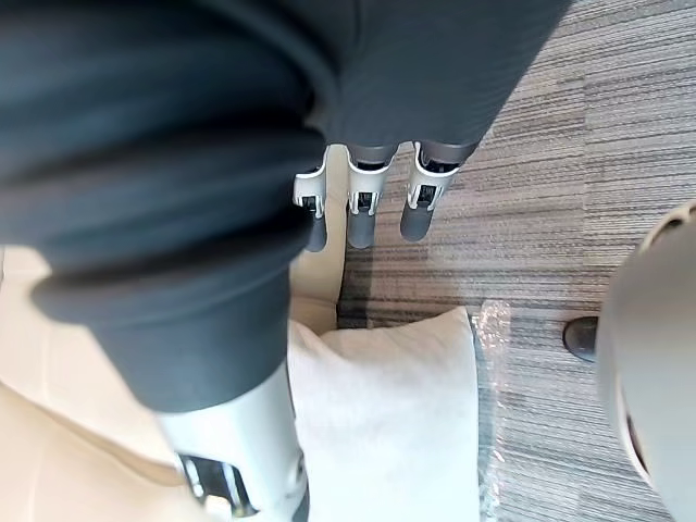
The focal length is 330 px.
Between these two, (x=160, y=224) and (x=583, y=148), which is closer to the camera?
(x=160, y=224)

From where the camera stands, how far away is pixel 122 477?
0.37 m

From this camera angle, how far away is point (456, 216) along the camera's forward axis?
0.59 m

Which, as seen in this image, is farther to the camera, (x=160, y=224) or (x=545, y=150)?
(x=545, y=150)

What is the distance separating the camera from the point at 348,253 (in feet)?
2.27

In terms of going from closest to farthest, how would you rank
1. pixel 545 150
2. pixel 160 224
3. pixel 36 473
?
1. pixel 160 224
2. pixel 36 473
3. pixel 545 150

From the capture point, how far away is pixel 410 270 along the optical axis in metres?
0.62

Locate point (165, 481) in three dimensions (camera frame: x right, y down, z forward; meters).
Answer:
(-0.196, 0.234, 0.372)

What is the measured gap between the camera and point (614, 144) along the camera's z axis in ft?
1.62

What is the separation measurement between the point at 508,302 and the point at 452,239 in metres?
0.14

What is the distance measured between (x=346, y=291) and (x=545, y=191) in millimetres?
391

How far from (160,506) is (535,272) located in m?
0.59

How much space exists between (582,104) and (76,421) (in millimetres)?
853

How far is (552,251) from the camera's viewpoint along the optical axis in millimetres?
519

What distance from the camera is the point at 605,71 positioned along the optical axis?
51.0 cm

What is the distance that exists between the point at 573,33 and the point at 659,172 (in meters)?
0.27

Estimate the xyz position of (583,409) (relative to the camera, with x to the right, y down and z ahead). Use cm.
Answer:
(35.7, 19.8, 48.3)

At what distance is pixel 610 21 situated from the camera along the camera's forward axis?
51.2 cm

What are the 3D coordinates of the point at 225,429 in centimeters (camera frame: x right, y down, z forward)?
(-2.3, 3.1, 6.6)

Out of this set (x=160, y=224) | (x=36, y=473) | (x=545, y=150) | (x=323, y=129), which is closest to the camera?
(x=160, y=224)

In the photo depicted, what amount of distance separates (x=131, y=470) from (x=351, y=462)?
0.25 meters

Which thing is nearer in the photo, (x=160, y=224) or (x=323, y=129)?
(x=160, y=224)

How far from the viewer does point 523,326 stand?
0.53 metres
